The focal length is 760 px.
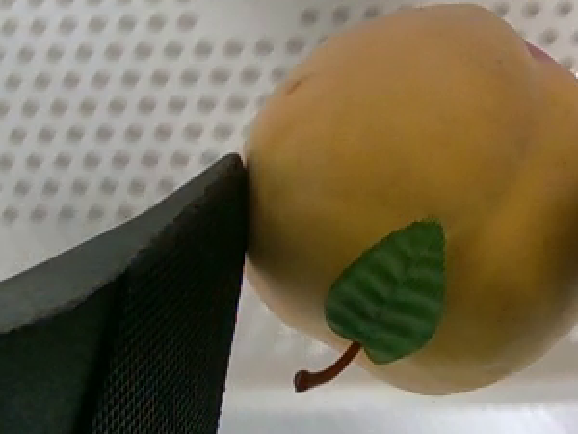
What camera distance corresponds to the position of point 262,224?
0.14 meters

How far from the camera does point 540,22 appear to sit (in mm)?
262

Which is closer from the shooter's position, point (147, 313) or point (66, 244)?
point (147, 313)

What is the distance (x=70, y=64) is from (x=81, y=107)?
1.7 centimetres

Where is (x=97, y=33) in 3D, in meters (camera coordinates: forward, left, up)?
(0.300, 0.073, 0.071)

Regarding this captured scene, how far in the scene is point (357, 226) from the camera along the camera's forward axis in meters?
0.12

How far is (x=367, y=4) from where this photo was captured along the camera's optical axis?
275 mm

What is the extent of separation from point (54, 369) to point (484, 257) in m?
0.07

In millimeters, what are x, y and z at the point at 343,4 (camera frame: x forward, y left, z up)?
(277, -20, 79)

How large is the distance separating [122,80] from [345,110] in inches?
7.51

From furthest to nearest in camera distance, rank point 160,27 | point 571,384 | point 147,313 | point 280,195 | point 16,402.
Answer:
point 160,27
point 571,384
point 280,195
point 147,313
point 16,402

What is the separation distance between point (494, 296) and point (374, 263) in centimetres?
2.1

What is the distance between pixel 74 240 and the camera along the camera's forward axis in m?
0.32

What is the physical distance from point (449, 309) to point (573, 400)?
109 mm

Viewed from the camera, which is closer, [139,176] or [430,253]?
[430,253]

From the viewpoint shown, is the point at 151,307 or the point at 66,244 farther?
the point at 66,244

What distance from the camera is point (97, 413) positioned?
9.6 centimetres

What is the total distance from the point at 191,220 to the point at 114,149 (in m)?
0.19

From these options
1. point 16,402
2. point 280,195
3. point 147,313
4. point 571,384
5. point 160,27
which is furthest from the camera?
point 160,27

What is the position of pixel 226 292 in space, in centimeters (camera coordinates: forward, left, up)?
(14.1, 1.1, -1.3)

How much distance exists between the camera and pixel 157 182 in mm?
307

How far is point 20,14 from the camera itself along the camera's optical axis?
1.000 feet

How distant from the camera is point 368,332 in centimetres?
12.3
